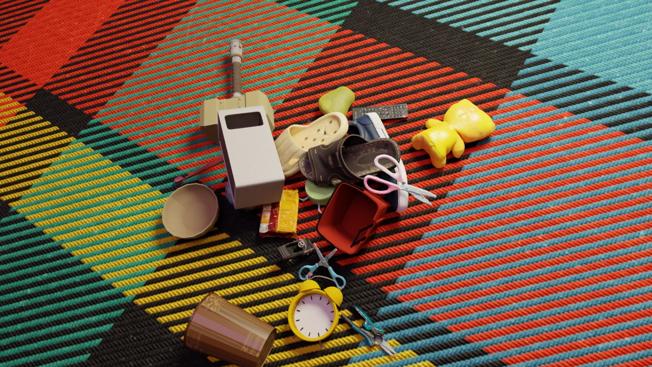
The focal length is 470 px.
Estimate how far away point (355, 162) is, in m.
1.075
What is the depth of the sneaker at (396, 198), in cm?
117.2
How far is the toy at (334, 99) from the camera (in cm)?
129.9
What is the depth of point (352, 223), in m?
0.987
